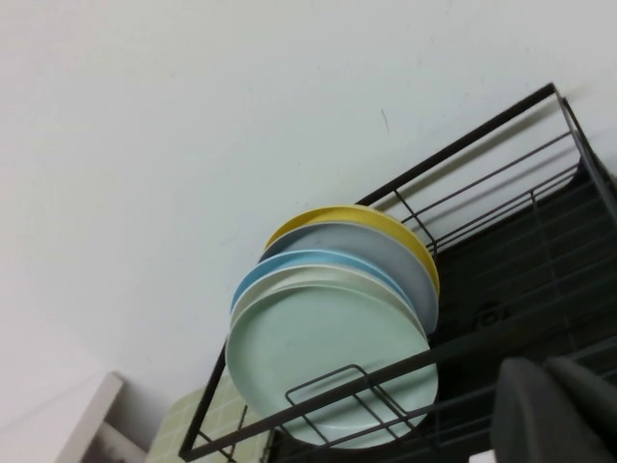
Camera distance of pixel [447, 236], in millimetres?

I'd say 691 millimetres.

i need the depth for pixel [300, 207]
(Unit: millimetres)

It's roughly 731 millimetres from the lens.

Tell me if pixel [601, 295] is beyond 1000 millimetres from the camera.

No.

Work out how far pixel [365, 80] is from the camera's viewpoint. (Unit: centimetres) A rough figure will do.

The camera is 62 centimetres from pixel [365, 80].

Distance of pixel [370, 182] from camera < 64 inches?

Yes.

